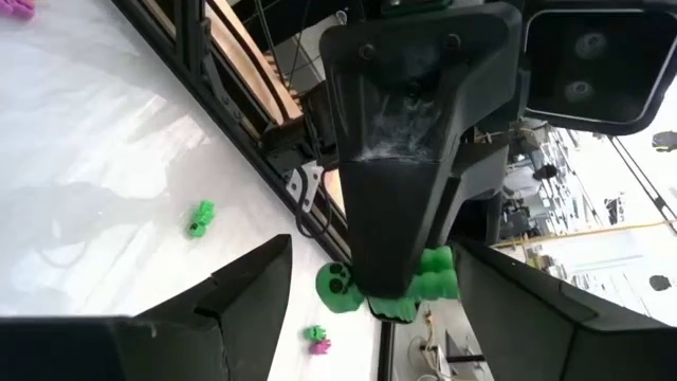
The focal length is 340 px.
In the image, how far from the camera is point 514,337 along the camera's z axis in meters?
0.074

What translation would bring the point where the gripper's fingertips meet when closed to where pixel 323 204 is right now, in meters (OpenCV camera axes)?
(-0.042, 0.002, 0.414)

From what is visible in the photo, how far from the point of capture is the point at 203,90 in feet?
1.199

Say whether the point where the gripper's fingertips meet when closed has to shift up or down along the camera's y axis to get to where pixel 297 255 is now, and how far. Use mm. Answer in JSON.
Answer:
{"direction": "down", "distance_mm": 66}

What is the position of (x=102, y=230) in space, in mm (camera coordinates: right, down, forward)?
(-179, 29, 251)

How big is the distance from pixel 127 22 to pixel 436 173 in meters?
0.356

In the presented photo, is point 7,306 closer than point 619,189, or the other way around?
point 7,306

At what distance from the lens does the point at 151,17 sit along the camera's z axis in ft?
1.068

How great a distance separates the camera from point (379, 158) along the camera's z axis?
10.0 centimetres

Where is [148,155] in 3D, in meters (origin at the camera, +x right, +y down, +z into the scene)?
(-0.174, -0.032, 0.303)

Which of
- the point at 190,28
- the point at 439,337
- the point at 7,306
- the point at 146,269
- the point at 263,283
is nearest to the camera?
the point at 263,283

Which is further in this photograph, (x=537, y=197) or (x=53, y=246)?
(x=537, y=197)

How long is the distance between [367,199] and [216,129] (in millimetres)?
335

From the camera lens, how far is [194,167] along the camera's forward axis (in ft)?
1.126

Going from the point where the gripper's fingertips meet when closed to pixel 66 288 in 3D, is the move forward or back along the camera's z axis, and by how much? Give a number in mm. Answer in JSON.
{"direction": "forward", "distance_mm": 113}

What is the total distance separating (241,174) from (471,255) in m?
0.350

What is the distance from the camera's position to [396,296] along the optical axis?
8.7 cm

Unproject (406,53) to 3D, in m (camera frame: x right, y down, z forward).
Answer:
(0.020, -0.044, 0.109)

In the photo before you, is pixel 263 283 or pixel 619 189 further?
pixel 619 189

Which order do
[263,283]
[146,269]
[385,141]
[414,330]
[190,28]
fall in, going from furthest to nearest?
[414,330]
[190,28]
[146,269]
[385,141]
[263,283]

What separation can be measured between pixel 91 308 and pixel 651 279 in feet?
15.719

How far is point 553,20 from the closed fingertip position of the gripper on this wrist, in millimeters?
109

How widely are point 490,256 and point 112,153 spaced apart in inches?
11.61

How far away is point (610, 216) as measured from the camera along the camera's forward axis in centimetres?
364.4

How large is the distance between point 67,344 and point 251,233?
36.4 centimetres

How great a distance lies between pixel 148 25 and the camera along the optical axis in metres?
0.325

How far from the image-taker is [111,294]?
0.245 metres
